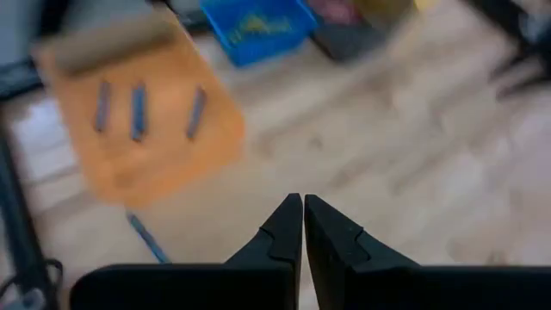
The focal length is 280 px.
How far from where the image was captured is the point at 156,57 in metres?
0.448

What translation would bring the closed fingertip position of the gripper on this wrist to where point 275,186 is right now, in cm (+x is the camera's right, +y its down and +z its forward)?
(-1.3, 2.0, 26.7)

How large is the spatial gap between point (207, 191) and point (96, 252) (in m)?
0.143

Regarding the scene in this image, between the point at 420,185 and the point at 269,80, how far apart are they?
10.90 inches

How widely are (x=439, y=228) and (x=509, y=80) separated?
33.1 centimetres

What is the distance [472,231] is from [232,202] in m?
0.323

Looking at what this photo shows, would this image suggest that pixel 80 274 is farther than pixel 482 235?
No

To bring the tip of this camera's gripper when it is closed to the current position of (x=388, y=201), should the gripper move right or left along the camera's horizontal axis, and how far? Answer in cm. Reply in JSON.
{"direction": "right", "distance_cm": 14.1}

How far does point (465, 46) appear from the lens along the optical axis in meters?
0.523

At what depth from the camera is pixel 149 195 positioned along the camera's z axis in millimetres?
356

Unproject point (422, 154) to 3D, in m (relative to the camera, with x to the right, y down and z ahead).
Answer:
(0.217, -0.005, 0.417)

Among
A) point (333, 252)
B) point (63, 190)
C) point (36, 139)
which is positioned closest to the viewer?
point (333, 252)

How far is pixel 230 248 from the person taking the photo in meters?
0.338

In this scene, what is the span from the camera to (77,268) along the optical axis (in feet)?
1.032

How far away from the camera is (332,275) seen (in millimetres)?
71

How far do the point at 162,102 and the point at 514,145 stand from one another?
1.810ft

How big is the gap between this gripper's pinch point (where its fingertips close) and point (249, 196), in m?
0.263

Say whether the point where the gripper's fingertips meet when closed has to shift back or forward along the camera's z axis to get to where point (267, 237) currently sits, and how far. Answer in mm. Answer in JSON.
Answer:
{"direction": "back", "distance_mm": 40}

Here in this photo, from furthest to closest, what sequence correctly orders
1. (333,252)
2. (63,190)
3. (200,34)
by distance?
(200,34) → (63,190) → (333,252)

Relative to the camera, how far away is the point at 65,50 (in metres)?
0.379

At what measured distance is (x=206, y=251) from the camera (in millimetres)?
334

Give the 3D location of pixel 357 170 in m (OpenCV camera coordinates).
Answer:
(0.113, 0.018, 0.397)

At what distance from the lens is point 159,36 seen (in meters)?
0.443

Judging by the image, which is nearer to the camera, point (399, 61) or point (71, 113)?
point (71, 113)

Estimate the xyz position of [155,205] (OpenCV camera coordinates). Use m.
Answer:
(-0.155, 0.060, 0.352)

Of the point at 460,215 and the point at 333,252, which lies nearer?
the point at 333,252

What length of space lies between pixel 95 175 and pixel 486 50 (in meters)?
0.682
